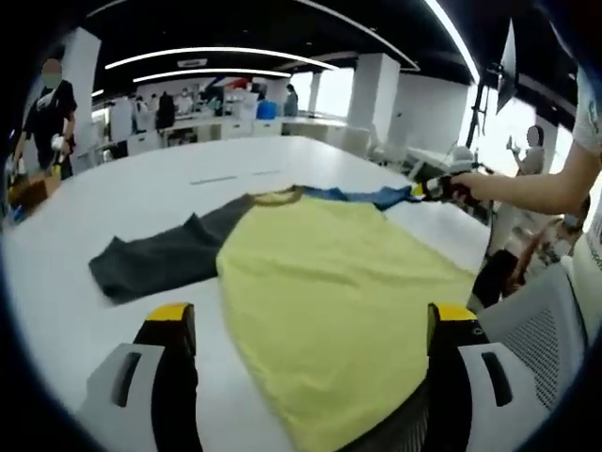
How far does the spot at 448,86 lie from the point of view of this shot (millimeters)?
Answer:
2724 mm
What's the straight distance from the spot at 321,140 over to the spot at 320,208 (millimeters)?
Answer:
2804 mm
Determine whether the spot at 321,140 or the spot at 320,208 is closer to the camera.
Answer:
the spot at 320,208
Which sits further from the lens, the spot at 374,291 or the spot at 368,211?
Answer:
the spot at 368,211
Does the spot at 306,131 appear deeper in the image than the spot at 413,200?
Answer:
yes
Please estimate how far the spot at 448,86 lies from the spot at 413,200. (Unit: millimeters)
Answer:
4513 mm
